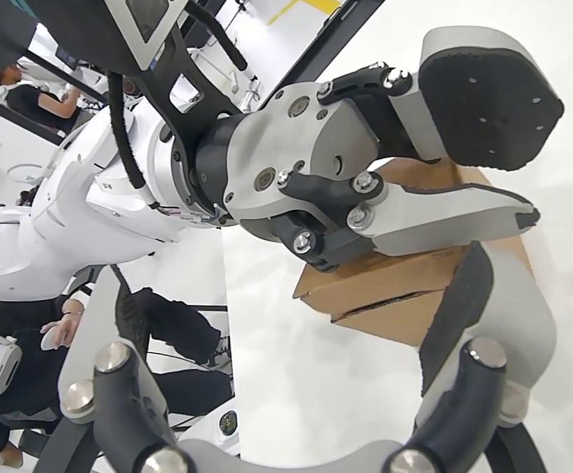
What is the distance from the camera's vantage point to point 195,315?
3.543 ft

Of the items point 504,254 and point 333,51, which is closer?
point 504,254

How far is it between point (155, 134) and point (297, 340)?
0.208 m

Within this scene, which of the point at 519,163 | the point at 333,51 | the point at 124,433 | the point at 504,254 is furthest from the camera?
the point at 333,51

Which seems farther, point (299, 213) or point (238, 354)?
point (238, 354)

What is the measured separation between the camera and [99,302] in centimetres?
9.8

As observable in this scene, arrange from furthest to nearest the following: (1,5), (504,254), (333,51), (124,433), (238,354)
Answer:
(333,51) > (1,5) > (238,354) > (504,254) > (124,433)

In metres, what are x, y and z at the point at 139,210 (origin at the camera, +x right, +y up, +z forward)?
(-0.102, 0.015, 0.232)

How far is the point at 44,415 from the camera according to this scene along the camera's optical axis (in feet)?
3.072

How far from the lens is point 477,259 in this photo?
0.091m

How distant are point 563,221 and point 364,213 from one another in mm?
151

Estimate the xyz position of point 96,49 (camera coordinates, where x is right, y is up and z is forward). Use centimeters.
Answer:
(-6.1, 5.8, 10.5)

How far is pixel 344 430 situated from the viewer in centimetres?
23.8

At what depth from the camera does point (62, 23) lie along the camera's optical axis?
0.315 ft

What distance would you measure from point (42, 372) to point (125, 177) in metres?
0.969

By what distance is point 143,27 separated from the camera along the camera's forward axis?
103mm

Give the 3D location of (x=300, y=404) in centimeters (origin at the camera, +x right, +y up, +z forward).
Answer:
(0.8, -13.9, 27.6)

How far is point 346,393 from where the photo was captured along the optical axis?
24.9 cm

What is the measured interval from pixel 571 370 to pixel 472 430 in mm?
143

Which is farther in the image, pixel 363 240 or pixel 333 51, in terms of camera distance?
pixel 333 51

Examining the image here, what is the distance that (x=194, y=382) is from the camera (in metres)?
0.941

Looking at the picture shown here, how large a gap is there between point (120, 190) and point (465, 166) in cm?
21.6

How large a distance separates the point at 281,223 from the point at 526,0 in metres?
0.314
